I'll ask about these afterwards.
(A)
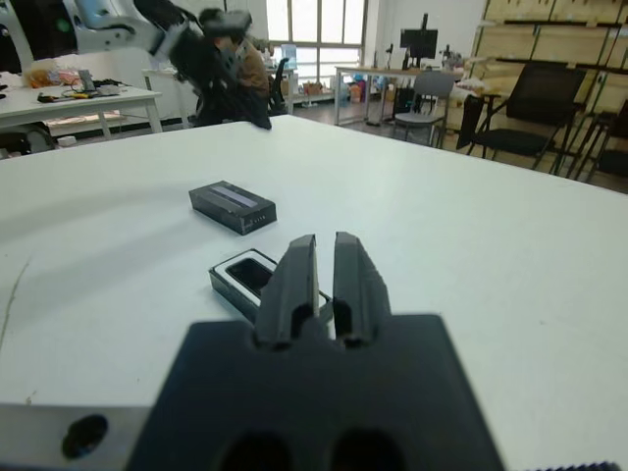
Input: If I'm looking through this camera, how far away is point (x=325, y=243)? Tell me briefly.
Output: It's roughly 33.7 centimetres from the lens.
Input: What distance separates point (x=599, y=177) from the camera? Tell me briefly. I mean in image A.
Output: Estimated at 207.4 centimetres.
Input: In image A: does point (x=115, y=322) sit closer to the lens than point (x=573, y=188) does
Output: Yes
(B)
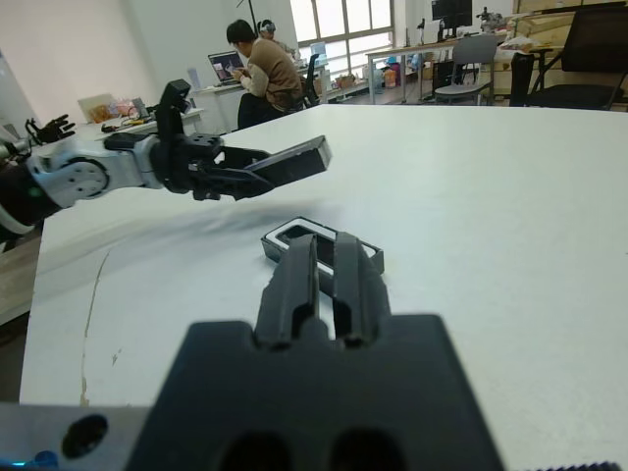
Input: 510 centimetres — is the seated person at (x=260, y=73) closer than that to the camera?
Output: Yes
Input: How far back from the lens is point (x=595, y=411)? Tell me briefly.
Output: Its depth is about 13.0 centimetres.
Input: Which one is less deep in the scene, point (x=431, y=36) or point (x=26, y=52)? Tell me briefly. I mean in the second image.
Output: Point (x=26, y=52), I think.
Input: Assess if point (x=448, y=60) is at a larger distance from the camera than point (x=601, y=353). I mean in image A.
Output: Yes
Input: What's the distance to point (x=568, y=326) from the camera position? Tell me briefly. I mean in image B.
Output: Depth: 16.9 centimetres.
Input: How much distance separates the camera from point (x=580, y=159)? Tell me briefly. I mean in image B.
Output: Maybe 36.4 centimetres.
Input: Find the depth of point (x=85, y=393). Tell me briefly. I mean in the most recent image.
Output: I'd say 18.1 centimetres.
